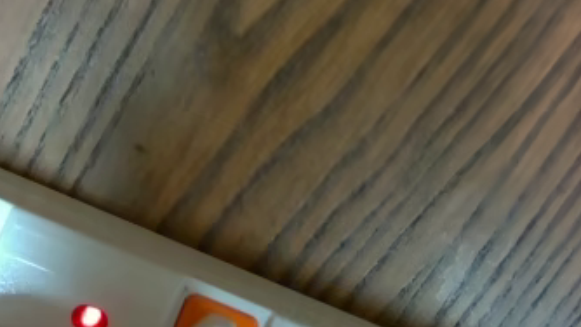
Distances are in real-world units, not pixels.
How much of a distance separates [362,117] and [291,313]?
4.4 centimetres

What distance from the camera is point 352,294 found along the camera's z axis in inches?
5.14

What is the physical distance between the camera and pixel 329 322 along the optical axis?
0.117m

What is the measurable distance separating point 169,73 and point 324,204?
0.044 meters

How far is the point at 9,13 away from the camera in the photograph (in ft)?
0.362

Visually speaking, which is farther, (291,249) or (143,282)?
(291,249)

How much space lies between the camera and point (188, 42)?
0.381ft

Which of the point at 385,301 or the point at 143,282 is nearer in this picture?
the point at 143,282

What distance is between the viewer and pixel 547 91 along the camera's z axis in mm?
127

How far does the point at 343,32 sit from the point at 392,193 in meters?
0.036

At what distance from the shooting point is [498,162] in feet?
0.423

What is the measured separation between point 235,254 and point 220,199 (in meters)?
0.013

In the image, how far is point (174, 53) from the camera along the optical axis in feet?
0.381

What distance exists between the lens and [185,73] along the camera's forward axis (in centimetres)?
11.7

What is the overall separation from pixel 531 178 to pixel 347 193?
1.62 inches

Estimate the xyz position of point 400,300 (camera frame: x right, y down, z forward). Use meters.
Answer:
(0.025, 0.032, 0.132)

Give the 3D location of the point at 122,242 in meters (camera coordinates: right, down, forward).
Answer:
(-0.033, 0.015, 0.107)

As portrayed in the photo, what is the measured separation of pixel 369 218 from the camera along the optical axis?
128 mm

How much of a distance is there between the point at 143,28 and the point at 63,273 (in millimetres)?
51

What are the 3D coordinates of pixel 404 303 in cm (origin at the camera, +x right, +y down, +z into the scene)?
(2.6, 3.3, 13.2)
